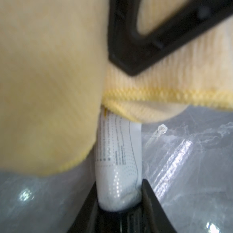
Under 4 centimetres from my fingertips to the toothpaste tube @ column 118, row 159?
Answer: yes
